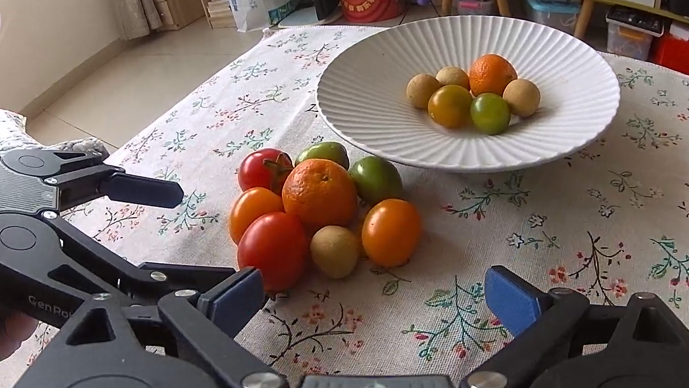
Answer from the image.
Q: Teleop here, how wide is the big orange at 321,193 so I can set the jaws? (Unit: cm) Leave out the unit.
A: 3.9
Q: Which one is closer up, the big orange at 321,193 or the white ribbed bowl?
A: big orange
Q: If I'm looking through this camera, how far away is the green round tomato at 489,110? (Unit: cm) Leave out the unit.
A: 22.5
